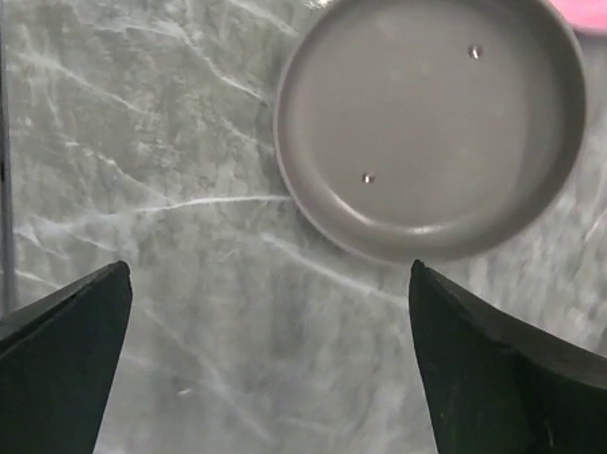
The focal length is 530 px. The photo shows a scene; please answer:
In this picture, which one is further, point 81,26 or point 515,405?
point 81,26

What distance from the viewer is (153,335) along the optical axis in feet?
0.78

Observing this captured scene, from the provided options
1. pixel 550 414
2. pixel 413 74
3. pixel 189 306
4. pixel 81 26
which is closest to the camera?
pixel 550 414

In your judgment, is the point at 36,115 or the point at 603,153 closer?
the point at 36,115

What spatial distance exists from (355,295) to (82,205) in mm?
126

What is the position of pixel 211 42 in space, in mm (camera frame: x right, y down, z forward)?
(-36, -73, 203)

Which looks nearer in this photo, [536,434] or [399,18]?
[536,434]

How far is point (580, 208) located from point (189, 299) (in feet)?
0.61

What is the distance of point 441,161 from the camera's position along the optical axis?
0.23m

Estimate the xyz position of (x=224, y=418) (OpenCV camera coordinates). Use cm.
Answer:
(-3.8, 9.2, 25.4)

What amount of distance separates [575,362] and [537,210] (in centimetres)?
12.9

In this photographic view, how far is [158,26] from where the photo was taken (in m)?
0.20

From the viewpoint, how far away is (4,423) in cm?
8.4

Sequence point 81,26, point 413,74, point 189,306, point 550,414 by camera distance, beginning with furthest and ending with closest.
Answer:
point 189,306 > point 413,74 > point 81,26 > point 550,414

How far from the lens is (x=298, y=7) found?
0.20 meters

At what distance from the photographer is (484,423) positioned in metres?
0.09

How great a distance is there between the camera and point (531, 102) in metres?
0.20

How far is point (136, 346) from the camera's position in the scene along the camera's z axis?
0.777 ft

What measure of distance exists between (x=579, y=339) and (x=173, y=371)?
0.20 metres

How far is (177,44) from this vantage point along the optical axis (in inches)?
7.94

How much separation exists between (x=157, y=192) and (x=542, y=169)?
0.501 ft

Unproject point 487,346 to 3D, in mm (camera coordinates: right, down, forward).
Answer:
(31, 20, 92)

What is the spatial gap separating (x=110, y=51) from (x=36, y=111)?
38 millimetres
